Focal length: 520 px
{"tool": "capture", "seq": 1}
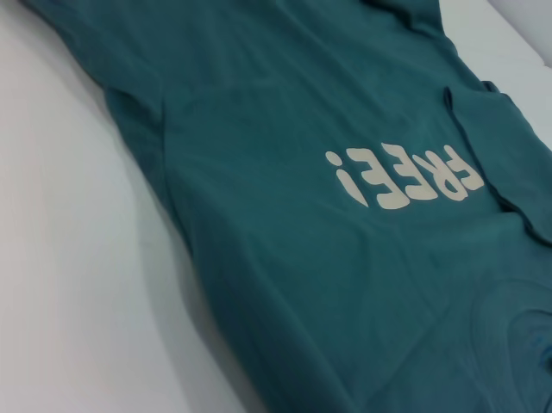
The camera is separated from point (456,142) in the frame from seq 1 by 476 millimeters.
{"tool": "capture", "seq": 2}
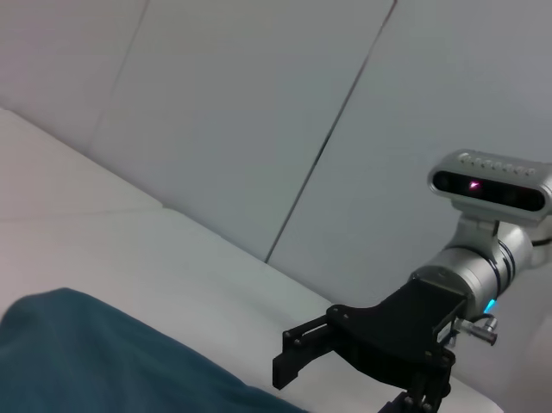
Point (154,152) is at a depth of 911 millimeters.
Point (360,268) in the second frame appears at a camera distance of 805 millimeters.
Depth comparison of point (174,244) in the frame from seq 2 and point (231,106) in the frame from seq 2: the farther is point (231,106) in the frame from seq 2.
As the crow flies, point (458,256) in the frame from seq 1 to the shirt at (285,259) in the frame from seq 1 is 147 millimeters.
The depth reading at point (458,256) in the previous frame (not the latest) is 349 millimeters.
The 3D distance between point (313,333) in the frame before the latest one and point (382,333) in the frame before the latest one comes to 45 millimeters.
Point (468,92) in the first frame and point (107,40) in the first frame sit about 373 millimeters from each other.
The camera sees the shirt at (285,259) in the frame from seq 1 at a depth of 261 millimeters.
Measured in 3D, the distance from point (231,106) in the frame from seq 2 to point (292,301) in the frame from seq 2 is 337 millimeters.
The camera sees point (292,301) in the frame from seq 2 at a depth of 729 millimeters.
